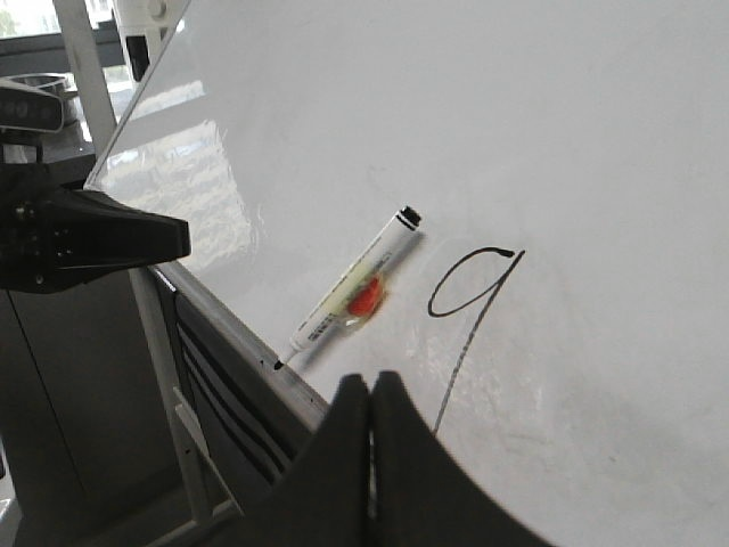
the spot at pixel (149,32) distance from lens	114.8 cm
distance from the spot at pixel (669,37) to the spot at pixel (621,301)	13.9 cm
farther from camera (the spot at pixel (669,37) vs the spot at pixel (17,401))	the spot at pixel (17,401)
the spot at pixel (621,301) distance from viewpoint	25.7 cm
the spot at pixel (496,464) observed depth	26.9 cm
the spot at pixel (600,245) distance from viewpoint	27.2 cm
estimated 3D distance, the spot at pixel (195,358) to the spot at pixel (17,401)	59.2 cm
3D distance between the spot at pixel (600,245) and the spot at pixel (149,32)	113.7 cm
